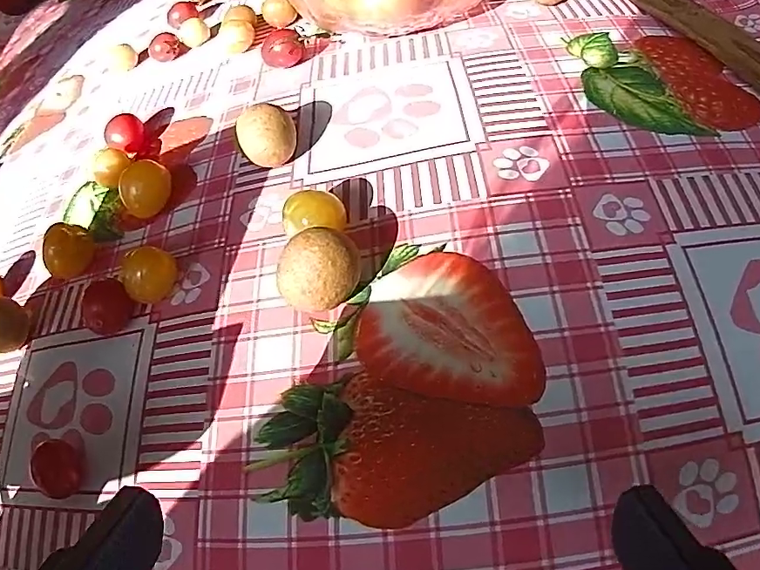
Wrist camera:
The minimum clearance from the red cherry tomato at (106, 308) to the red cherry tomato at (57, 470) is 4.4cm.
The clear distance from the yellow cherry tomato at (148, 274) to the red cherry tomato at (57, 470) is 5.7cm.
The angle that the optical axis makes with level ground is 53°.
